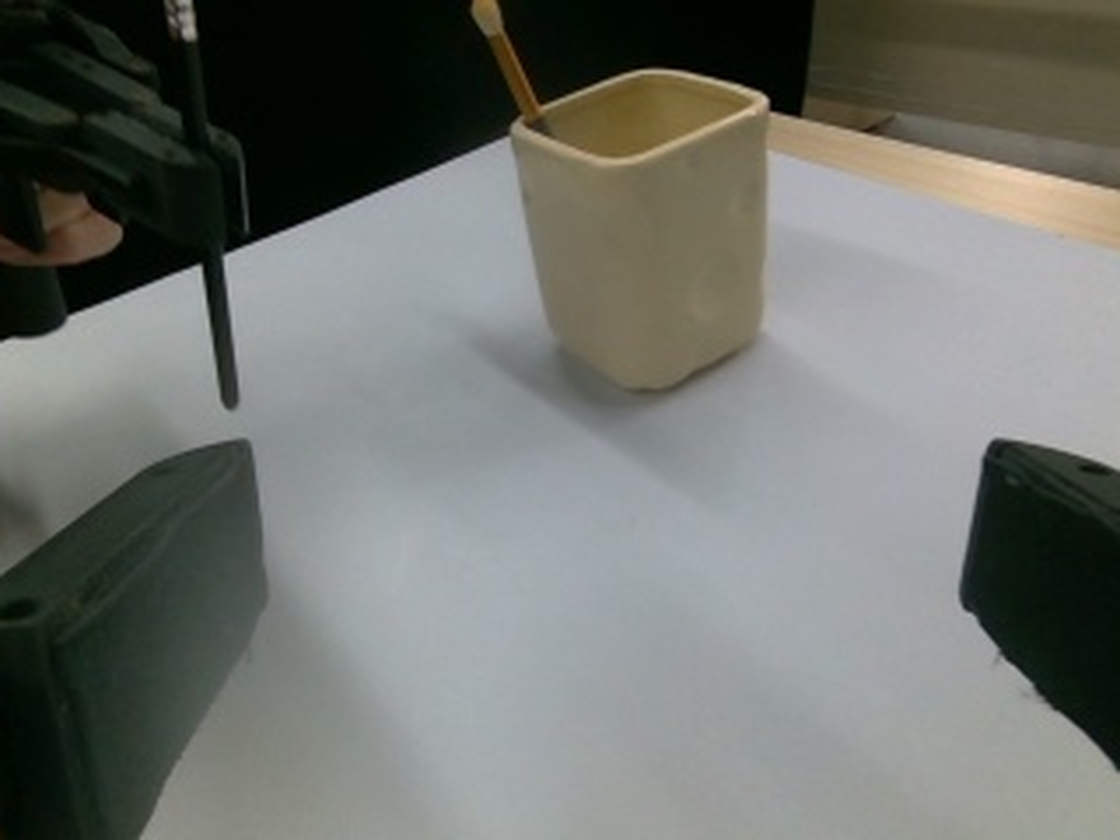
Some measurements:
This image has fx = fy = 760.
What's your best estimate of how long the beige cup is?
13.8 centimeters.
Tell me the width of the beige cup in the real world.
9.6 centimeters.
